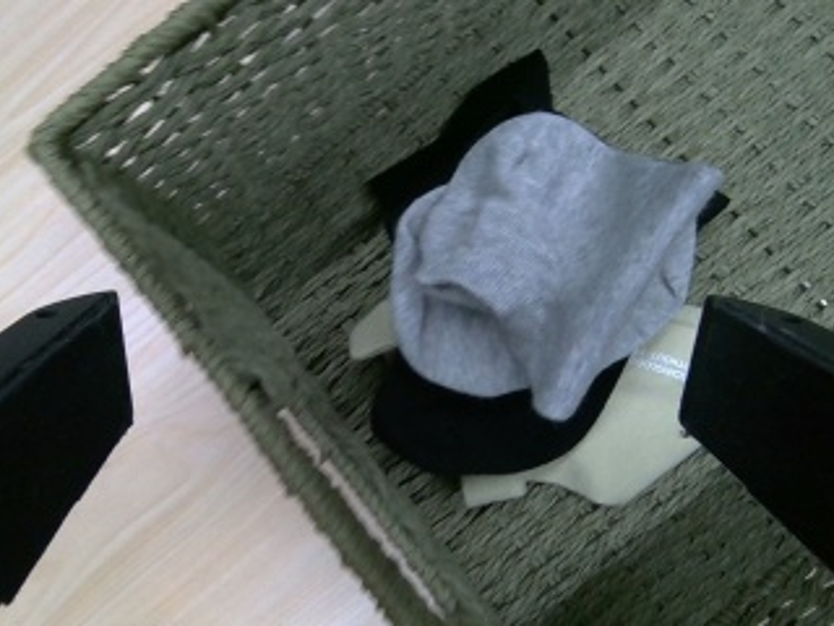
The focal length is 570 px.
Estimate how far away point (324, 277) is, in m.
0.248
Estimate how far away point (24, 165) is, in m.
0.272
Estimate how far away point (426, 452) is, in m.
0.201
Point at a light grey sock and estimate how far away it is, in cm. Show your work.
Location: (546, 246)
Endpoints: (401, 218), (676, 309)
Span in pixels = √((676 − 401)² + (309 − 218)²) = 290 px
True span ≈ 9.6 cm
Distance = focal length × true span / span in pixels = 570 × 9.6 / 290 = 18.9 cm
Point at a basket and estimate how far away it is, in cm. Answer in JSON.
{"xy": [215, 149], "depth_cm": 19.6}
